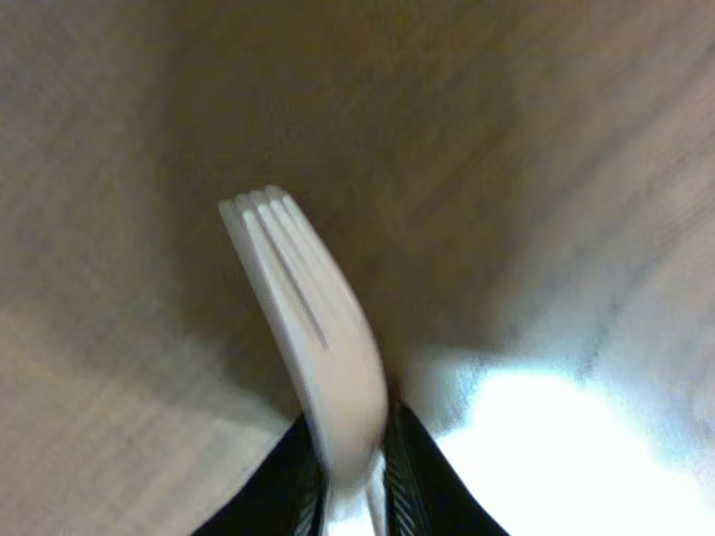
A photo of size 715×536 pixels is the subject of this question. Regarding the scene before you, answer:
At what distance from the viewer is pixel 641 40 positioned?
2.77 inches

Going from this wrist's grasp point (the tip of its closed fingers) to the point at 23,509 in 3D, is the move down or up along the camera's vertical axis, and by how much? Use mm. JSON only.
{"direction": "down", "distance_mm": 21}

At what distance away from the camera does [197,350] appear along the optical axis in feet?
0.303

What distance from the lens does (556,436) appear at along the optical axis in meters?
0.090

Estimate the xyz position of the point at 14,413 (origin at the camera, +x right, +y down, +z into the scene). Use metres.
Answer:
(-0.073, 0.031, 0.101)

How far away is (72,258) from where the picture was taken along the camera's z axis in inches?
3.53

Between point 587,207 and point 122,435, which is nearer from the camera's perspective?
point 587,207

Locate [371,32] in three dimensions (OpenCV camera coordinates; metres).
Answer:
(0.002, -0.036, 0.073)

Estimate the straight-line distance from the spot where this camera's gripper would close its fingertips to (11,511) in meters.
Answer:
0.083

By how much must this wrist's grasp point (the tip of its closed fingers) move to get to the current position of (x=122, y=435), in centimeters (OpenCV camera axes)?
(-4.8, 0.0, 0.5)

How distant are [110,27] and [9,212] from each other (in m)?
0.039

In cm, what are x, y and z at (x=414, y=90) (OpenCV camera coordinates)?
(0.9, -2.8, 7.5)

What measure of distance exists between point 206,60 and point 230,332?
4.7 centimetres

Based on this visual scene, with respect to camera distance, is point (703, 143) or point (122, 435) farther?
point (122, 435)

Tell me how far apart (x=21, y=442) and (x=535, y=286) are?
4.35 inches

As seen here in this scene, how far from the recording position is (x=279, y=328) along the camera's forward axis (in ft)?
0.284

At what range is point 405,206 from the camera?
8.1cm

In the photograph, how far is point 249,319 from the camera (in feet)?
0.293

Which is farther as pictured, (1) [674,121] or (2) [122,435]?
(2) [122,435]

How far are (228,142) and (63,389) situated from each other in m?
0.063

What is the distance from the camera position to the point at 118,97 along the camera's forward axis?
8.0 centimetres

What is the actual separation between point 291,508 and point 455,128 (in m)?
0.060

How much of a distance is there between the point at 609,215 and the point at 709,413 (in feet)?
0.137

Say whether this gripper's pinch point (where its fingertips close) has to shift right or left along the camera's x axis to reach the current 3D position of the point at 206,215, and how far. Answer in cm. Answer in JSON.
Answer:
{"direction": "left", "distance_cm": 2.6}

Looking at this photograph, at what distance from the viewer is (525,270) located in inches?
3.21
